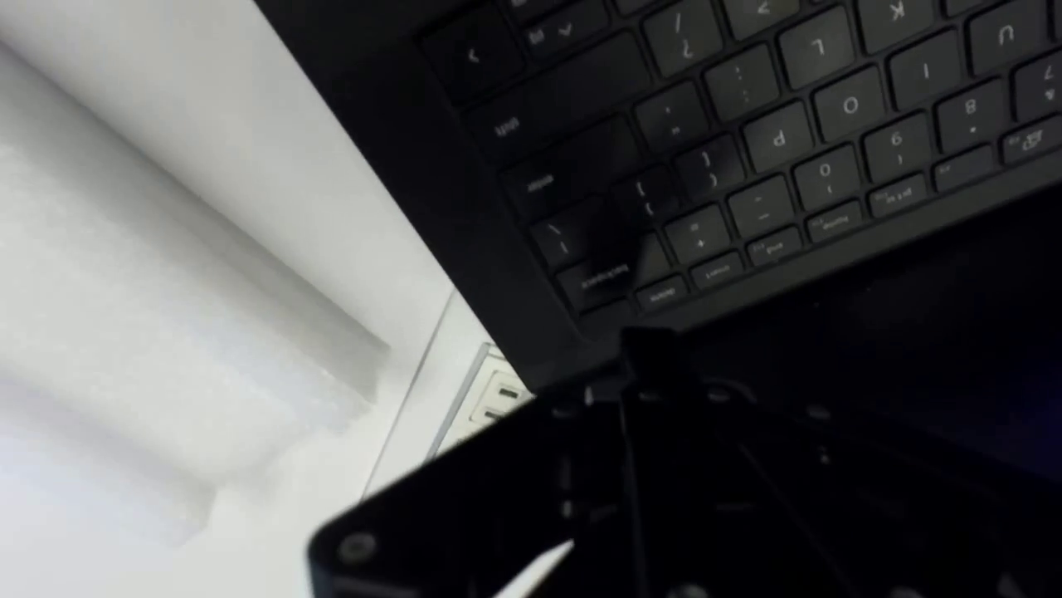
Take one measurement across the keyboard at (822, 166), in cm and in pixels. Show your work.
Real size ≈ 14.6 cm
Endpoints: (491, 166), (1011, 166)
Apparent size = 1011 − 491 = 520 px
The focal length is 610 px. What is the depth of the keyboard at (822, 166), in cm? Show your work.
Distance = focal length × real size ÷ apparent size = 610 × 14.6 ÷ 520 = 17.1 cm
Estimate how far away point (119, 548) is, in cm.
26.6
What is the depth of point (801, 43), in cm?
15.0
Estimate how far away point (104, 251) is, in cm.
15.7
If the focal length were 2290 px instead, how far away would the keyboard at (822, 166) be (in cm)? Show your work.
Distance = focal length × real size ÷ apparent size = 2290 × 14.6 ÷ 520 = 64.3 cm
